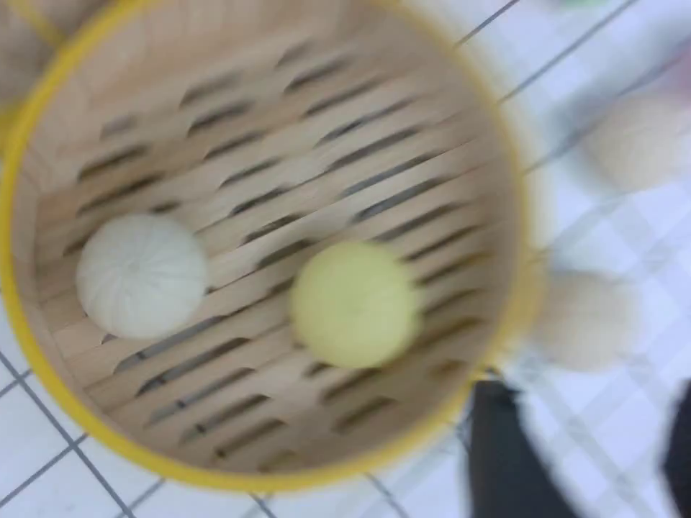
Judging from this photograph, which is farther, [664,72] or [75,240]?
[664,72]

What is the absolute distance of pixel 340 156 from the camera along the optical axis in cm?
30.2

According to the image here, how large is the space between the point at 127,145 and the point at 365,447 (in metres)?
0.16

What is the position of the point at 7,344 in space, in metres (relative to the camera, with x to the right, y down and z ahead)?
(-0.153, 0.039, 0.294)

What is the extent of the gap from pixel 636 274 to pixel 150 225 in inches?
10.07

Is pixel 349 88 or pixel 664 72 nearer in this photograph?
pixel 349 88

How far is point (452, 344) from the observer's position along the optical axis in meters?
0.30

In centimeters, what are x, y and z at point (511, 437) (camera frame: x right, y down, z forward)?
(2.4, 2.6, 9.5)

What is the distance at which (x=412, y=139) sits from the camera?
30.4 centimetres

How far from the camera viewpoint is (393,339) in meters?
0.27

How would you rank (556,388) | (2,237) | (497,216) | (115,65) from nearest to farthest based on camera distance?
(2,237) → (115,65) → (497,216) → (556,388)

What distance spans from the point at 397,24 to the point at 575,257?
0.16m

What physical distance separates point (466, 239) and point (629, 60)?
0.534 ft

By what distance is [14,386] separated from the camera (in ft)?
0.96

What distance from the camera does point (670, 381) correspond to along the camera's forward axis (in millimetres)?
349

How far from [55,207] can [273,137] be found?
9.7cm

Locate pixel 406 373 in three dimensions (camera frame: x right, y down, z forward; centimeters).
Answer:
(2.8, 5.2, 29.4)

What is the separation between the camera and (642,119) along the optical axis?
326 millimetres

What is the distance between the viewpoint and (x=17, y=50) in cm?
28.4

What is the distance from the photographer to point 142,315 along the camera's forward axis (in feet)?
0.83

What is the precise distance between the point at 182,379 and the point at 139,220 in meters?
0.07

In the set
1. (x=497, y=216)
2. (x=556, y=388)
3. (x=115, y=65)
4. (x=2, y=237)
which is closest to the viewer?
(x=2, y=237)
